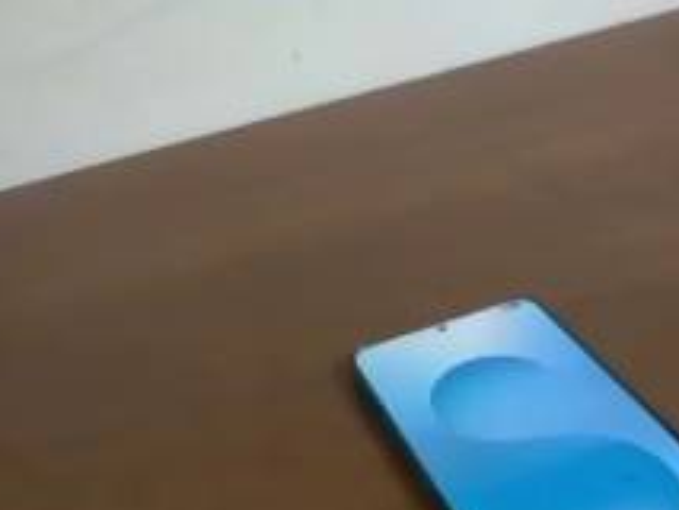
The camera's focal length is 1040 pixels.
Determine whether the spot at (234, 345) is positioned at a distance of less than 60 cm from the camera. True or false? True.
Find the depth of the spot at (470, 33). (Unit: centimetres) 65.0 cm.
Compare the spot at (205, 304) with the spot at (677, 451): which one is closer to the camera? The spot at (677, 451).
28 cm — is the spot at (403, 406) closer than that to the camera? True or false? False.
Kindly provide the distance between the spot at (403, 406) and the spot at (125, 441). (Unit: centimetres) 10.4 cm.
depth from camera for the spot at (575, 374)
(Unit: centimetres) 37.9 cm.
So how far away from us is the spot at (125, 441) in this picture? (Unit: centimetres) 38.8 cm.
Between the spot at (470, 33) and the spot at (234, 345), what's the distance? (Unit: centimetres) 29.7 cm.
